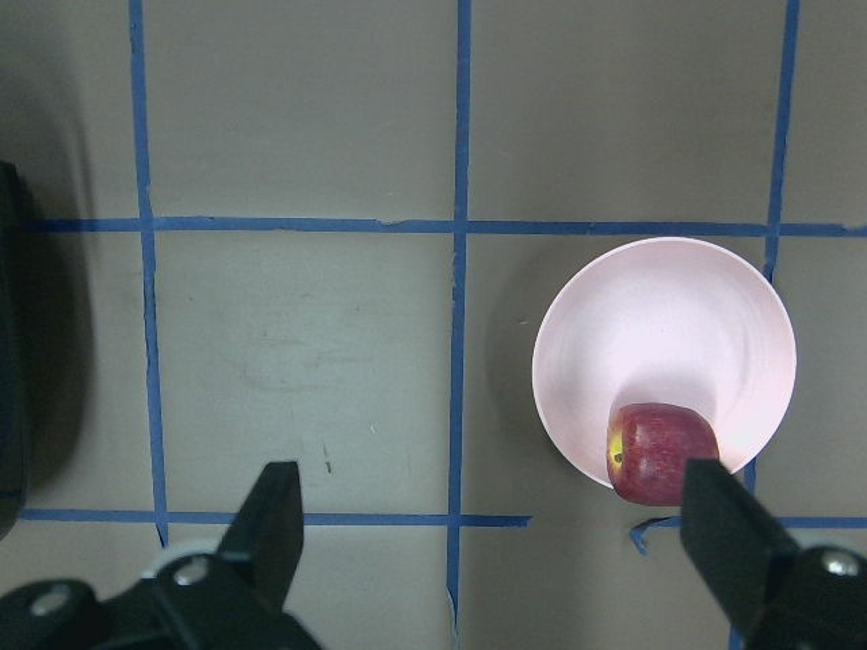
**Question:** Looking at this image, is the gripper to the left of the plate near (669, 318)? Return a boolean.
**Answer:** true

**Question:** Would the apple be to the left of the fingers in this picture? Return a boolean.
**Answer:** false

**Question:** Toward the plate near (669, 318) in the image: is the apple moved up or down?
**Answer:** up

